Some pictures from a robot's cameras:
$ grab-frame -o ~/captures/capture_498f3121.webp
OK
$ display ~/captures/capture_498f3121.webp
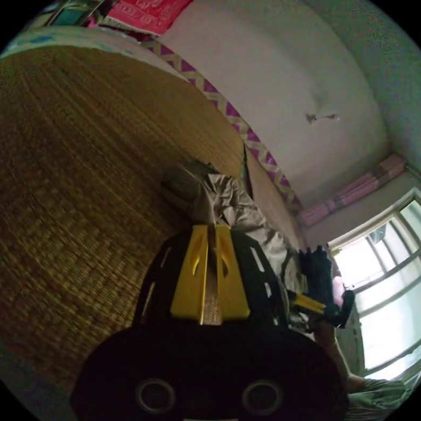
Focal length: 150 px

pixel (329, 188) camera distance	2.21 m
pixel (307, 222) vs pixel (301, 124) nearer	Pixel (301, 124)
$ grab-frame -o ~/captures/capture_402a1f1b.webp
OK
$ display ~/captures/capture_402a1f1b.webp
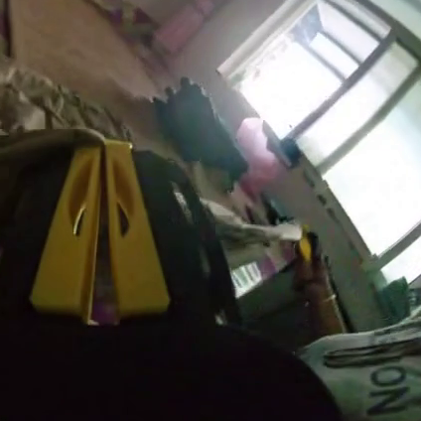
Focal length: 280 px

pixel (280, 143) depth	2.16 m
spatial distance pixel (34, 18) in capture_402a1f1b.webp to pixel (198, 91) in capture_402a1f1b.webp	0.76 m
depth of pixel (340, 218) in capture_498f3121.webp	1.92 m
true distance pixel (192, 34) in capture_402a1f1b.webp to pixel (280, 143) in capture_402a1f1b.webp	1.32 m
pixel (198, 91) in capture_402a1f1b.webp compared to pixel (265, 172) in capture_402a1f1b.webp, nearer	Pixel (198, 91) in capture_402a1f1b.webp
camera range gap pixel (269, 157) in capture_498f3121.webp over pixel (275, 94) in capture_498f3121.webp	0.54 m
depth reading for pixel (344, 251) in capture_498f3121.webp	1.74 m
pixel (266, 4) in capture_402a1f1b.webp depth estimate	2.08 m
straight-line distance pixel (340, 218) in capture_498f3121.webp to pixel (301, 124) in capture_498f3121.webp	1.61 m
